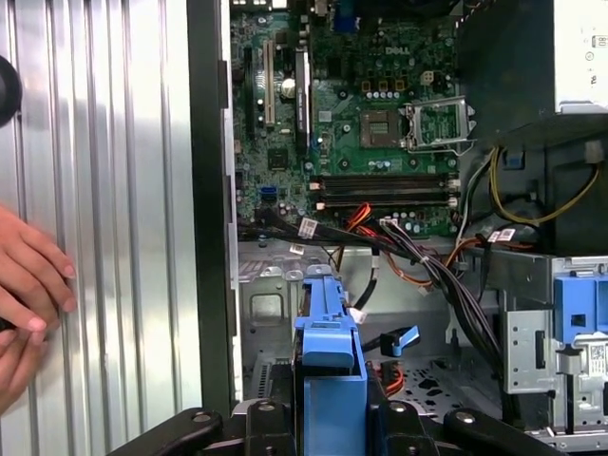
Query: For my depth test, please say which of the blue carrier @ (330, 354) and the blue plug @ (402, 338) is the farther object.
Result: the blue plug
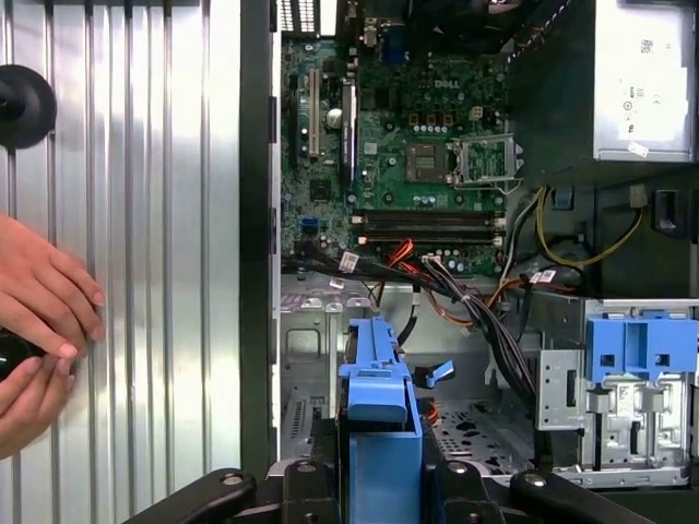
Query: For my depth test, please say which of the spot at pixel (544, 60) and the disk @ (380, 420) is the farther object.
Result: the spot at pixel (544, 60)
